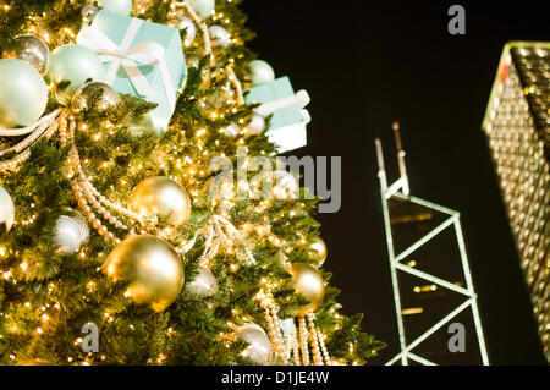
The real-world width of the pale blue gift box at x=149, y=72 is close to 0.6 feet.
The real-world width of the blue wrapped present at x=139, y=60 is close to 0.6 feet.
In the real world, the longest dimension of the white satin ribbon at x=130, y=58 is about 0.8 feet.
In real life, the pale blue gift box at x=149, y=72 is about 0.9 feet long.
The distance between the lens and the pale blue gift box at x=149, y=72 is 4.7 feet.
